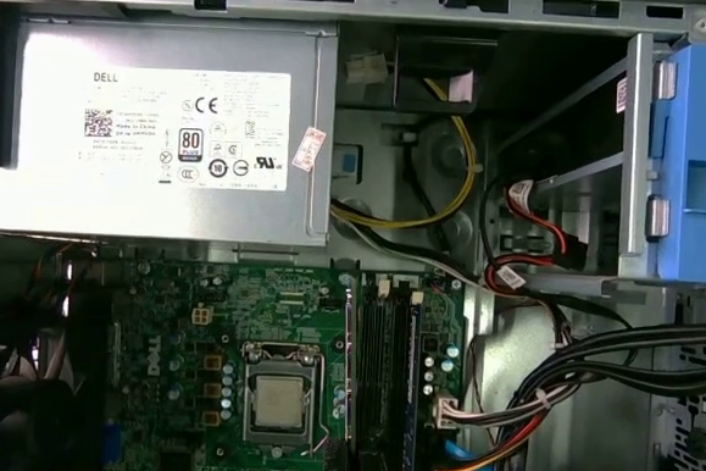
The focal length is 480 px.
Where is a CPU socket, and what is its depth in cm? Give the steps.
Position in the image: (279, 389)
Edge pixels: (282, 344), (282, 445)
Apparent size = 445 - 344 = 101 px
Actual size: about 6.5 cm
Distance from the camera = focal length * actual size / apparent size = 480 * 6.5 / 101 = 30.9 cm
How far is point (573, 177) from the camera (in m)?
0.219
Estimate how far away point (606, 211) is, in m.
0.318
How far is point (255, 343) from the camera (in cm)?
31.3
